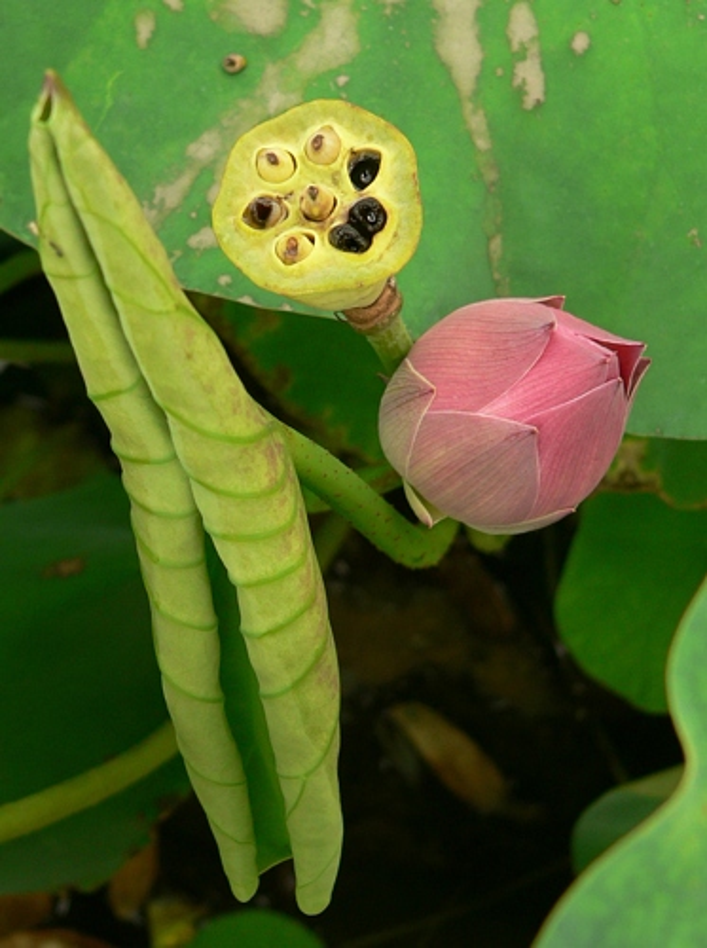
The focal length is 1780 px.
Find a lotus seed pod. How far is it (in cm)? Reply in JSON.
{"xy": [321, 205], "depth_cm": 57.8}
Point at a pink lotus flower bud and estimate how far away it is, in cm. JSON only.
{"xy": [508, 414], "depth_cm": 58.3}
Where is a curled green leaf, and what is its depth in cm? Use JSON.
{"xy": [192, 495], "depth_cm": 54.2}
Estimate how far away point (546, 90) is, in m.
0.650
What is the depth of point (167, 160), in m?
0.644
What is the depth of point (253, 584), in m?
0.543
